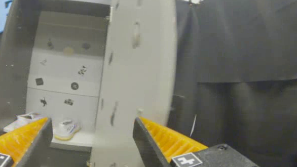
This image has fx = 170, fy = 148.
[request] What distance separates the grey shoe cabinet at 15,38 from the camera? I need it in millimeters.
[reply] Somewhere near 440 mm.
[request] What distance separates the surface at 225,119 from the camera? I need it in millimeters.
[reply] Somewhere near 1105 mm.
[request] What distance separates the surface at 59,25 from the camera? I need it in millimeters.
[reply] Somewhere near 684 mm.
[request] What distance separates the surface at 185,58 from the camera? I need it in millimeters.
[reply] Somewhere near 1248 mm.
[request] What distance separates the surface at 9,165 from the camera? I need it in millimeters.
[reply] Somewhere near 56 mm.
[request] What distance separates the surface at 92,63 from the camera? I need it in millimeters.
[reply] Somewhere near 750 mm.
